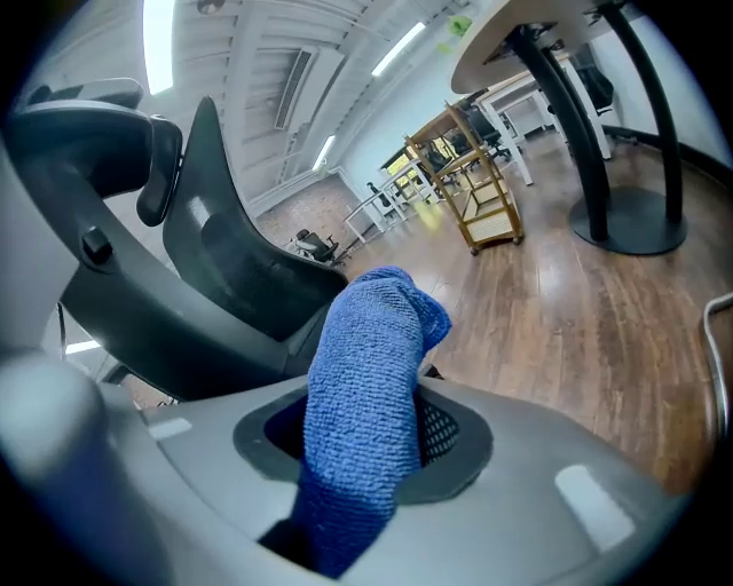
### Under 10 centimetres from the camera, the cloth at (x=368, y=401)?
yes

### hey which is further back, the point at (x=226, y=197) or the point at (x=403, y=340)
Reply in plain English.
Of the point at (x=226, y=197) and the point at (x=403, y=340), the more distant from the viewpoint is the point at (x=226, y=197).

### How far back from the lens is the point at (x=449, y=367)? Reply in plain English.
The point at (x=449, y=367) appears at a camera distance of 52.7 centimetres.

### Of the point at (x=427, y=216) and the point at (x=361, y=364), which sits deeper in the scene? Reply in plain English.
Comparing the point at (x=361, y=364) and the point at (x=427, y=216), the more distant object is the point at (x=427, y=216).

### For my depth test, please say which of the point at (x=221, y=226) and the point at (x=475, y=351) is the farther object. Reply in plain English.
Comparing the point at (x=221, y=226) with the point at (x=475, y=351), the object at greater depth is the point at (x=475, y=351).

